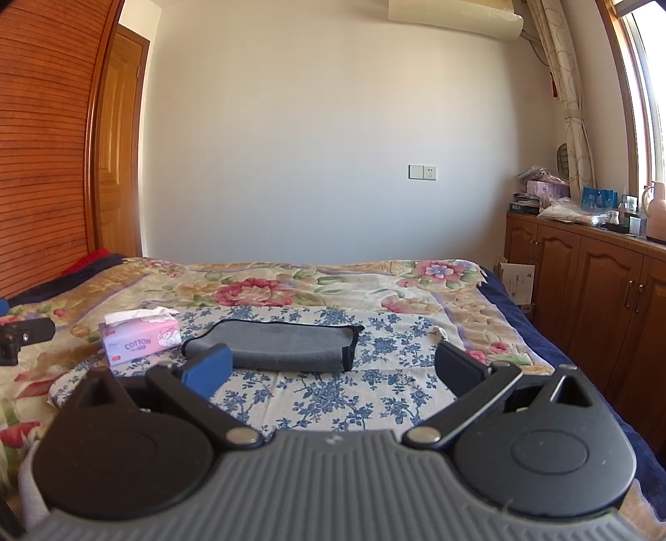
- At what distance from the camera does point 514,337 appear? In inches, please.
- 24 in
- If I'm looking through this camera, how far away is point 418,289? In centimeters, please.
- 95 cm
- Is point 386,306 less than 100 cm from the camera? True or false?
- True
